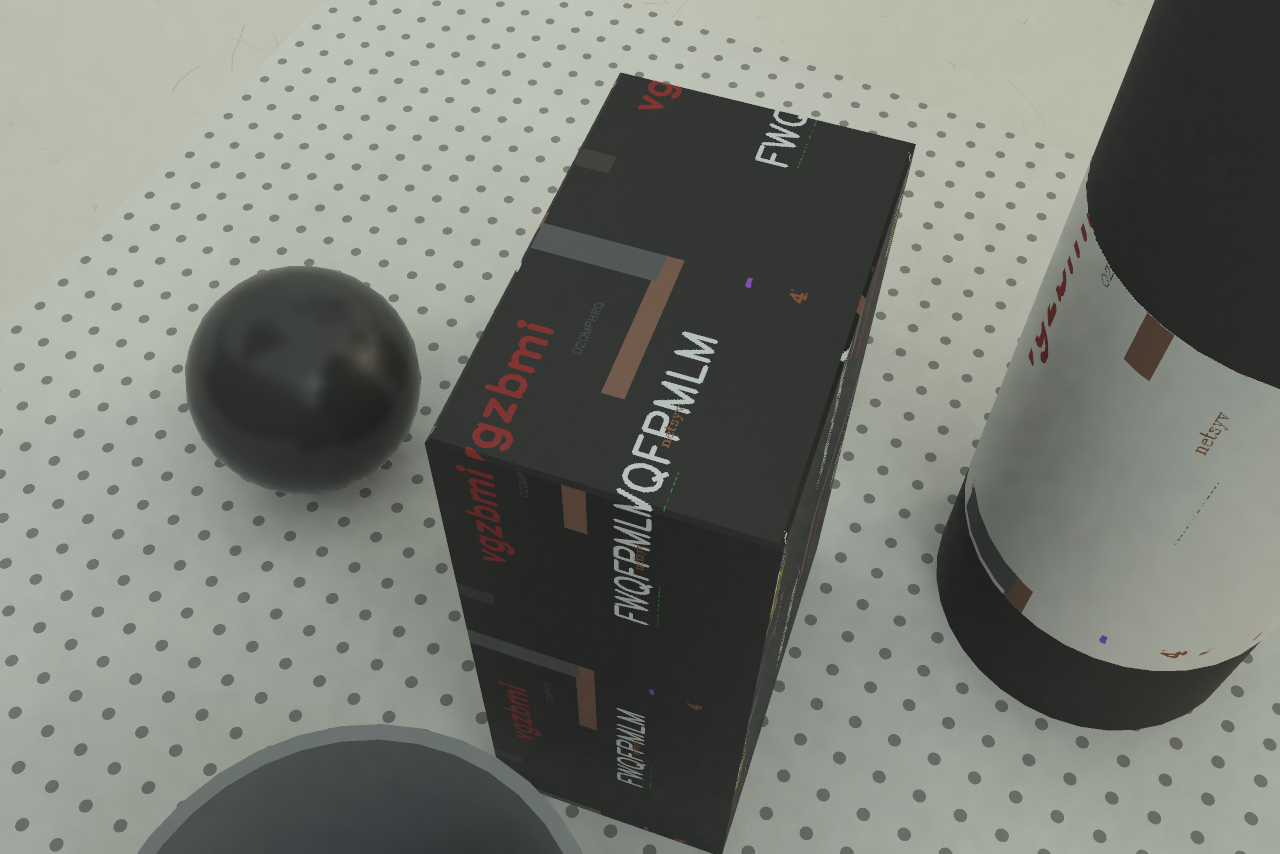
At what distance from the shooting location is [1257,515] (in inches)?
10.61

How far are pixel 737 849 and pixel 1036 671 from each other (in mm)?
92

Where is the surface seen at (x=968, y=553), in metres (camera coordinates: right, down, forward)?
(0.088, 0.034, 0.357)

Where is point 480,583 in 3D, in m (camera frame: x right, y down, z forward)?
(-0.031, 0.030, 0.257)

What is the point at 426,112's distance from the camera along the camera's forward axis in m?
0.500

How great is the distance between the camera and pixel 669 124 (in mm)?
262

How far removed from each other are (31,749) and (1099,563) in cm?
28.1

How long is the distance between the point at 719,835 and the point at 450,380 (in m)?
0.173

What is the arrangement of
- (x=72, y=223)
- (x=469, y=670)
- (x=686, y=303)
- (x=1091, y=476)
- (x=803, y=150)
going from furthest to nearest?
(x=72, y=223) → (x=469, y=670) → (x=1091, y=476) → (x=803, y=150) → (x=686, y=303)

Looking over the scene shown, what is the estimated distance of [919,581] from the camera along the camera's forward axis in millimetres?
390

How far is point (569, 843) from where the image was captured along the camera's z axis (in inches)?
9.20

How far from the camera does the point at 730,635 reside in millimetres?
239

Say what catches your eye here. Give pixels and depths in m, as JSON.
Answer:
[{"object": "ball", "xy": [302, 380], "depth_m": 0.355}]

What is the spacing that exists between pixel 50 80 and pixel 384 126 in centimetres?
13.3

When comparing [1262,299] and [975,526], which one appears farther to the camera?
[975,526]

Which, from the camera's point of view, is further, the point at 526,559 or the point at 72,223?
the point at 72,223

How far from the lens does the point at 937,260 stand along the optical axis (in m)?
0.461

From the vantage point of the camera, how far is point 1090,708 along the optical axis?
35.5 centimetres
